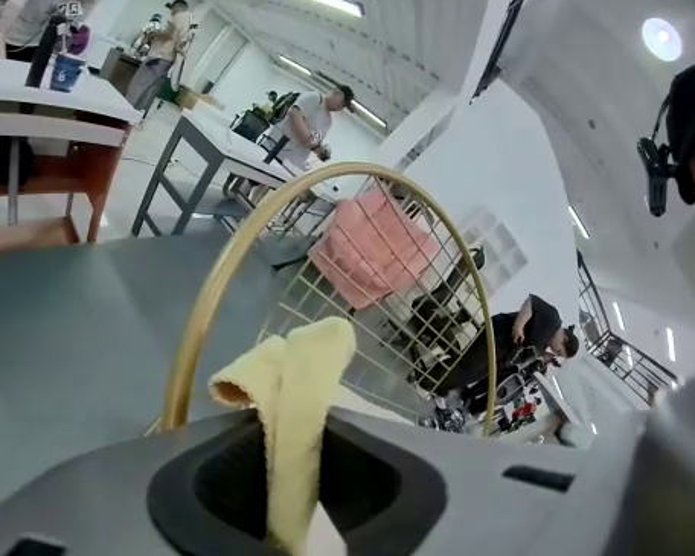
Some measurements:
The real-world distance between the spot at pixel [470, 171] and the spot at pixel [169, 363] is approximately 4003 mm.
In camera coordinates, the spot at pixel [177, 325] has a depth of 611 mm.
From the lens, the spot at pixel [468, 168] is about 3201 mm away.
